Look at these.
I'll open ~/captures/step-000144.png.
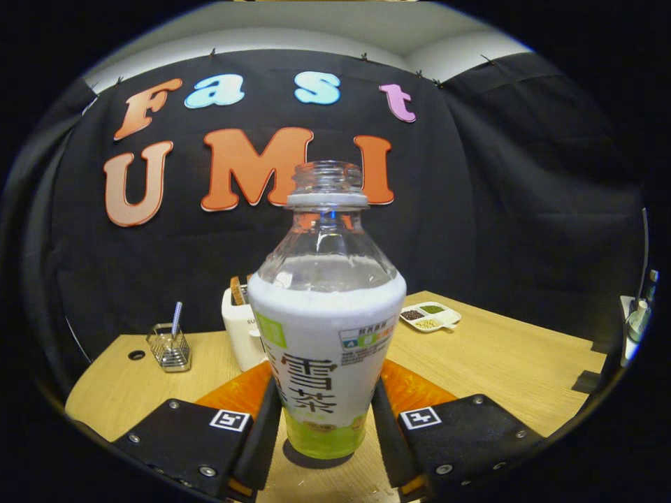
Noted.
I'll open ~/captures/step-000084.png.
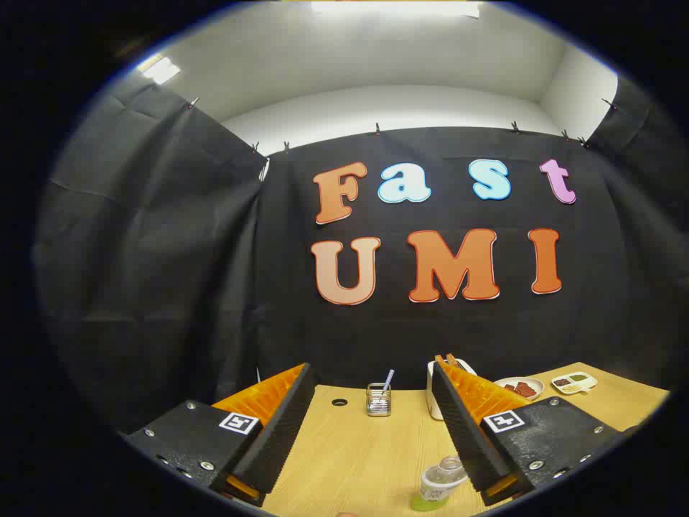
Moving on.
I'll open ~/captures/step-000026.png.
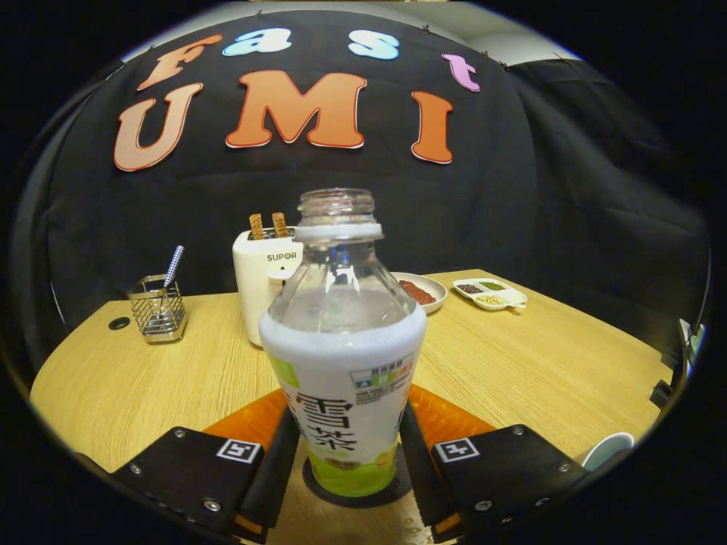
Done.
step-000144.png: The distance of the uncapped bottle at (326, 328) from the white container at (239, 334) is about 360 mm.
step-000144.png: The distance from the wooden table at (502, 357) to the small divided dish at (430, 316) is 257 mm.
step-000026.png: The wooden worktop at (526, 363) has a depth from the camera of 280 mm.
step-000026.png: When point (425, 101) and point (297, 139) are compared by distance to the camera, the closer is point (297, 139).
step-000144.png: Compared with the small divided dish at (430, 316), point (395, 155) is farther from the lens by 287 mm.
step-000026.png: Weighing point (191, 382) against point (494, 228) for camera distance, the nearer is point (191, 382).
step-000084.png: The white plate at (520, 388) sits 501 mm from the camera.
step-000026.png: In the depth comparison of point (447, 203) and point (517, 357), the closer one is point (517, 357).
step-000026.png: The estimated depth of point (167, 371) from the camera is 216 mm.
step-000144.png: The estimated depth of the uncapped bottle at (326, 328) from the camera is 68 mm.
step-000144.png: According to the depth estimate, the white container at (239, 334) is 354 mm from the camera.
